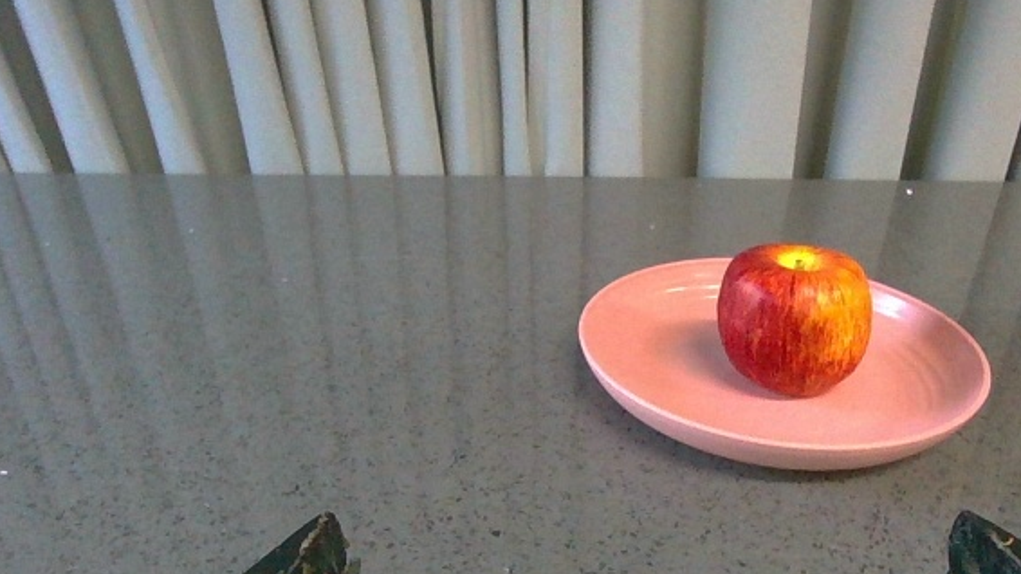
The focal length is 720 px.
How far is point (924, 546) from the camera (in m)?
0.27
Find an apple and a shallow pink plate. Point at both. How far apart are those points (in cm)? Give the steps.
Apple: at (796, 311), depth: about 31.1 cm
Shallow pink plate: at (648, 333), depth: about 39.6 cm
Difference across the image: about 5.5 cm
Depth difference = 39.6 - 31.1 = 8.5 cm
Total distance = sqrt(difference across the image^2 + depth difference^2) = sqrt(5.5^2 + 8.5^2) = 10.1 cm
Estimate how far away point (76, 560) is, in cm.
25.6
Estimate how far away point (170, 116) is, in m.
0.69
